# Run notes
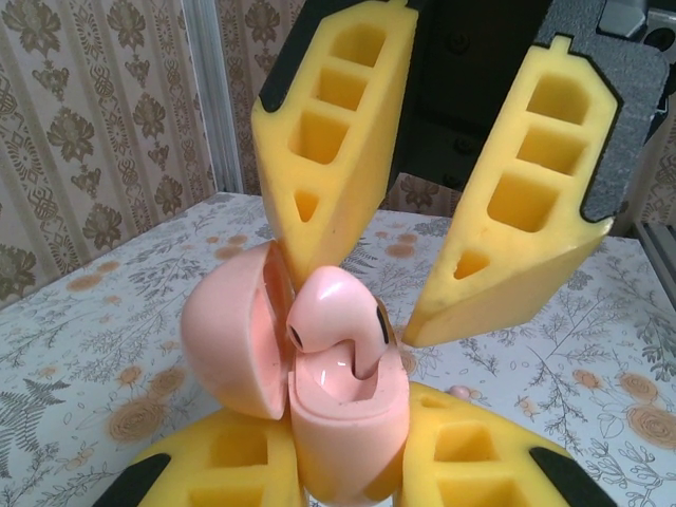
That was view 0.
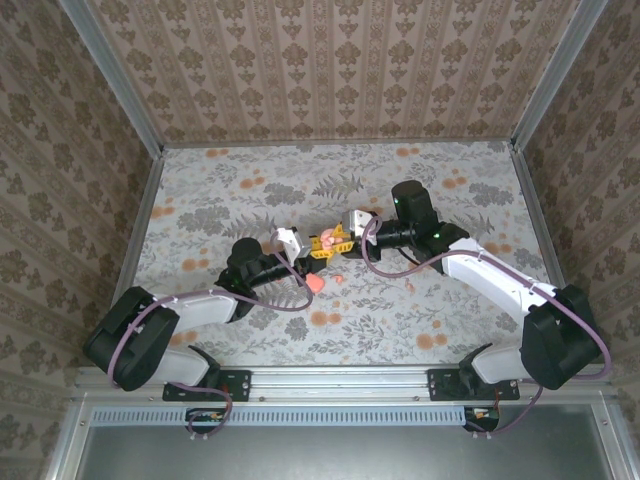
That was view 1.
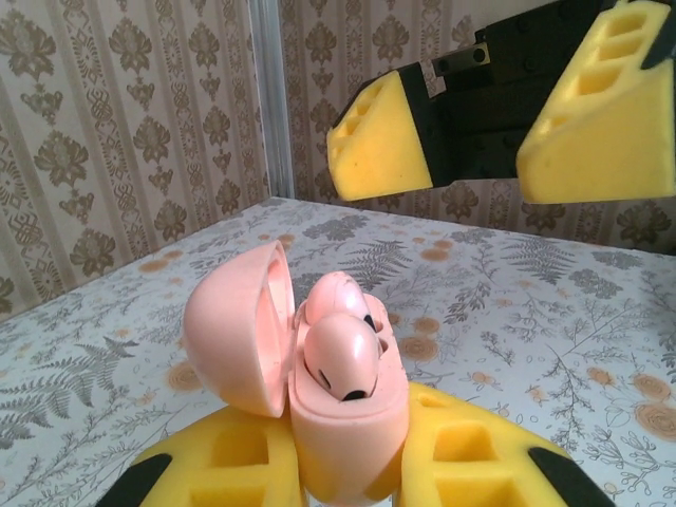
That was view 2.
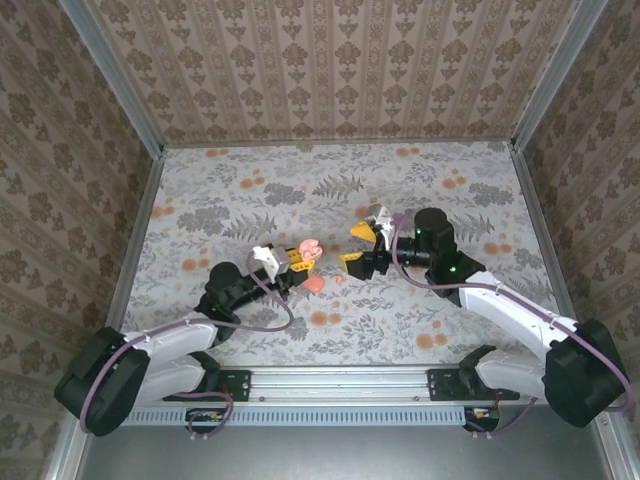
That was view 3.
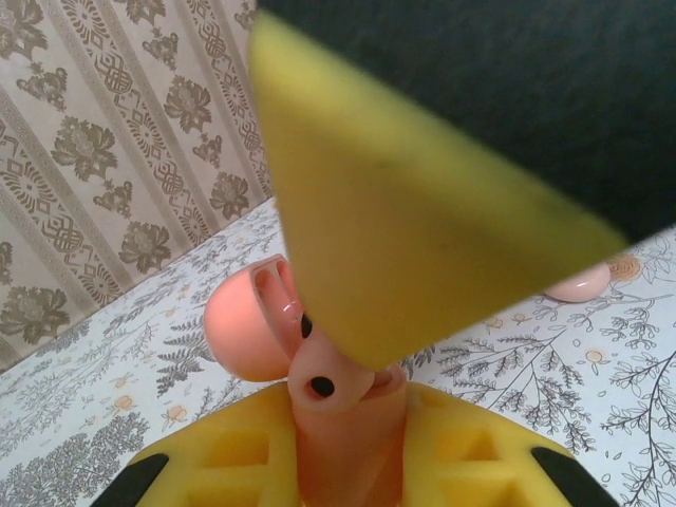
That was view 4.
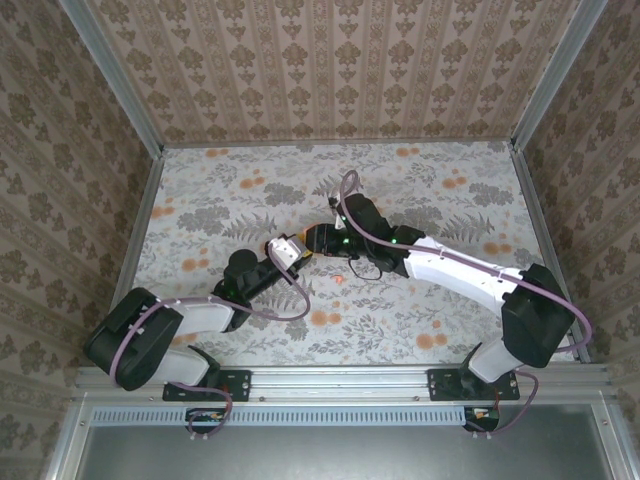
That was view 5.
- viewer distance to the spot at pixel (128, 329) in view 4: 17 inches
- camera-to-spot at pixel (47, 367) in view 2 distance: 16 inches
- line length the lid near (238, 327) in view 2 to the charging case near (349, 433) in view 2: 1 inch
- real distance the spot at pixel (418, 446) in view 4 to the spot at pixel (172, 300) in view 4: 17 inches
